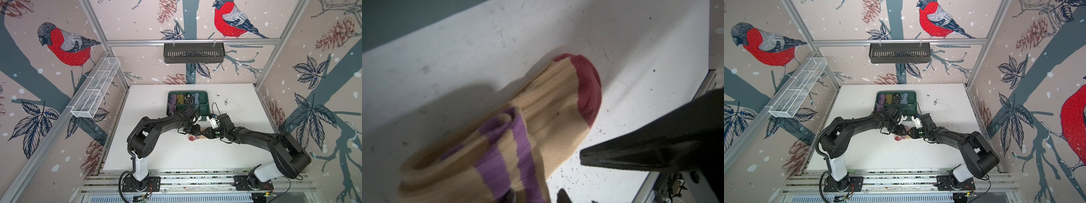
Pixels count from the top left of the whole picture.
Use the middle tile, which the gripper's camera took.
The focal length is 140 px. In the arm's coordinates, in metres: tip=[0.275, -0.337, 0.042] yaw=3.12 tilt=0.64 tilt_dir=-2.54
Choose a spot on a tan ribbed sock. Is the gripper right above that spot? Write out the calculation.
Tan ribbed sock: pixel (553, 105)
Spot straight below the gripper: (534, 197)
Offset right in the image ≈ 0.028 m
Offset up in the image ≈ 0.056 m
Image right, in the arm's axes = (cos(yaw), sin(yaw)) = (cos(3.12), sin(3.12)) = (-1.000, 0.022)
Image up, in the arm's axes = (-sin(yaw), cos(yaw)) = (-0.022, -1.000)
Move = offset right · image right + offset up · image up = 0.028 · (-1.000, 0.022) + 0.056 · (-0.022, -1.000) = (-0.029, -0.055) m
Goal = tip + move = (0.275, -0.337) + (-0.029, -0.055) = (0.246, -0.392) m
Distance to move = √((-0.029)² + (-0.055)²) = 0.062 m
Lined up (within 0.02 m)? 0.062 ≥ 0.02, so no
